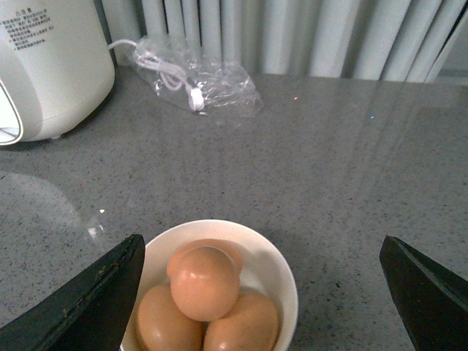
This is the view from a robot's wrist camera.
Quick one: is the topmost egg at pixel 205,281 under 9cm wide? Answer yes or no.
yes
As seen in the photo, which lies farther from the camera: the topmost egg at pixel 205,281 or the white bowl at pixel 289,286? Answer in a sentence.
Out of the topmost egg at pixel 205,281 and the white bowl at pixel 289,286, the one further from the camera is the white bowl.
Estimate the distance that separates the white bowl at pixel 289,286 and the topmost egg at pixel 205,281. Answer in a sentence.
The real-world distance between the white bowl at pixel 289,286 and the topmost egg at pixel 205,281 is approximately 64mm.
